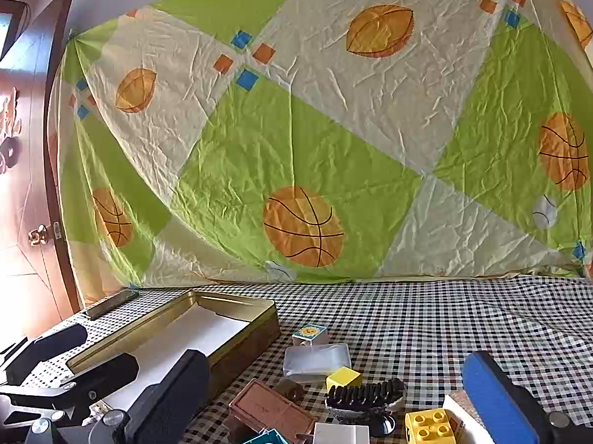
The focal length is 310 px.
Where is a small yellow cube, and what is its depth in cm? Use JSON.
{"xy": [343, 377], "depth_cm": 30.0}
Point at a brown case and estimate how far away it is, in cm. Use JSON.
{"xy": [272, 411], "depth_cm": 24.8}
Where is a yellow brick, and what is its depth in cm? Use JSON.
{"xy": [430, 442], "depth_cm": 19.3}
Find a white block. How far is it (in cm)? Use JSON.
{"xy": [341, 443], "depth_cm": 21.8}
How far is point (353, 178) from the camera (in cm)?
54.0
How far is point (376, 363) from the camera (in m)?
0.364
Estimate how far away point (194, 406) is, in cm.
9.0
